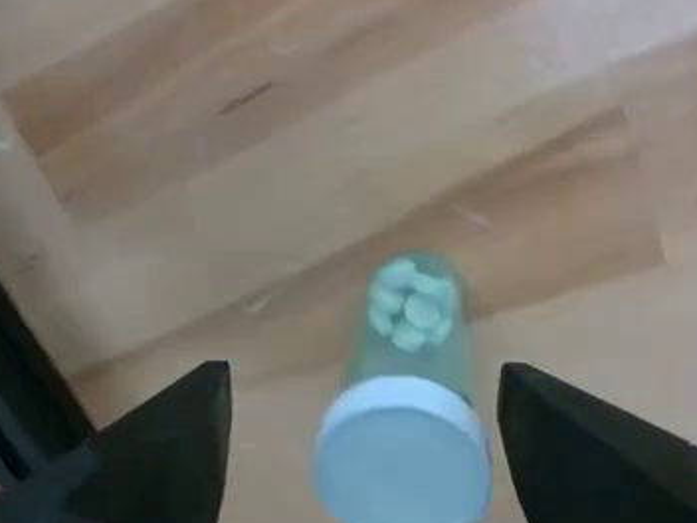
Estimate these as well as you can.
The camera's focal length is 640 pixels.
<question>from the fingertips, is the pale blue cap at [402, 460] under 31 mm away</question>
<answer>Yes</answer>
